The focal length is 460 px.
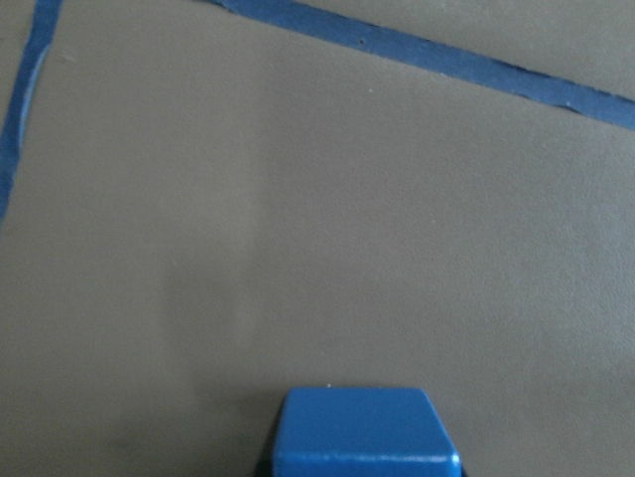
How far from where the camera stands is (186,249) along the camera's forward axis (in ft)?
0.560

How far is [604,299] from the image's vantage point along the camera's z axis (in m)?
0.165

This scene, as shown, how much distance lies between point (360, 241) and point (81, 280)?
10.6 cm

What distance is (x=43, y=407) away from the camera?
6.92 inches

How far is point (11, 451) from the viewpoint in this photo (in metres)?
0.177

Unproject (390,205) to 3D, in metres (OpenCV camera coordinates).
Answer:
(0.026, -0.012, 0.167)

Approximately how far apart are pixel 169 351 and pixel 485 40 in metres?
0.162

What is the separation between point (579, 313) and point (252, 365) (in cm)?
12.1

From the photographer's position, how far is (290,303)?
170 mm

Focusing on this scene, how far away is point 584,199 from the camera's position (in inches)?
6.45

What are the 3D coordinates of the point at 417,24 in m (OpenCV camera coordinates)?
(0.035, -0.076, 0.164)

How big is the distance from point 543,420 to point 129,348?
0.156 m

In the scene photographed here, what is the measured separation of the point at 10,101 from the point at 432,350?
0.597ft

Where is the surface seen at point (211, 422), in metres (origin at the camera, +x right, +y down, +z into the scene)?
(-0.040, 0.070, 0.173)

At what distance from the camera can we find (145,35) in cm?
16.8

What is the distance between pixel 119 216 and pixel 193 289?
39mm

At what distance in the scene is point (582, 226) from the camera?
164mm

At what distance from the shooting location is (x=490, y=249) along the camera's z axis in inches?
6.54
